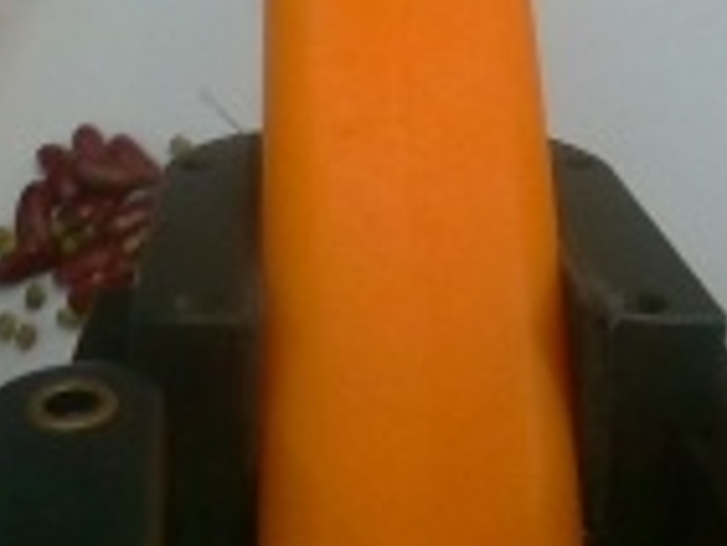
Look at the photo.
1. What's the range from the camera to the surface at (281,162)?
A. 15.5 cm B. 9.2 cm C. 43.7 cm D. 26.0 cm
B. 9.2 cm
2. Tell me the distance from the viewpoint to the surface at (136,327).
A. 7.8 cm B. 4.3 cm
A. 7.8 cm
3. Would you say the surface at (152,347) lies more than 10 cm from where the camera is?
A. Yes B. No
B. No
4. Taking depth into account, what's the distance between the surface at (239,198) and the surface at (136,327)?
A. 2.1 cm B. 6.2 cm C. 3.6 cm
A. 2.1 cm
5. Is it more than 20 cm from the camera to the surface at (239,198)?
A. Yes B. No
B. No
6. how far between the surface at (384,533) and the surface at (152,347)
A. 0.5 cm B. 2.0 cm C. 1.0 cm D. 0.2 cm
B. 2.0 cm
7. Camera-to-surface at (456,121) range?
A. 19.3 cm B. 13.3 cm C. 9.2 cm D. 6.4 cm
C. 9.2 cm
